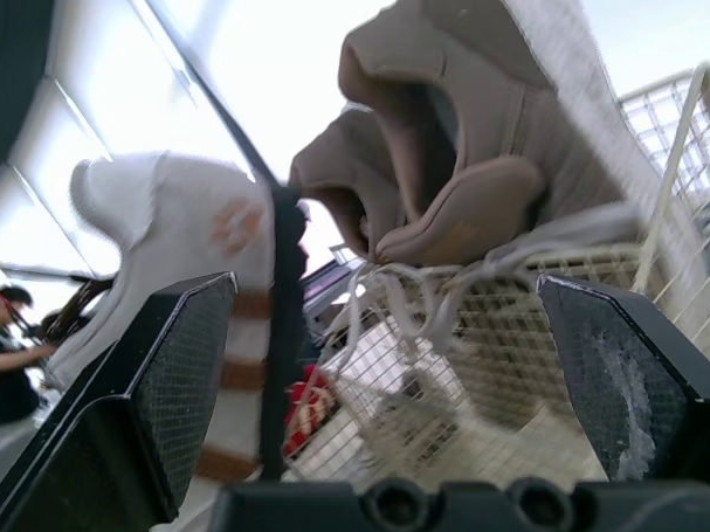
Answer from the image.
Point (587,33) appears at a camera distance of 0.206 m.
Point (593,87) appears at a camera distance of 0.201 m.
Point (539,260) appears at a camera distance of 0.202 m.
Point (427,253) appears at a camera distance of 0.220 m.
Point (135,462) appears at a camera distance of 0.065 m.
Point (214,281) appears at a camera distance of 0.094 m.
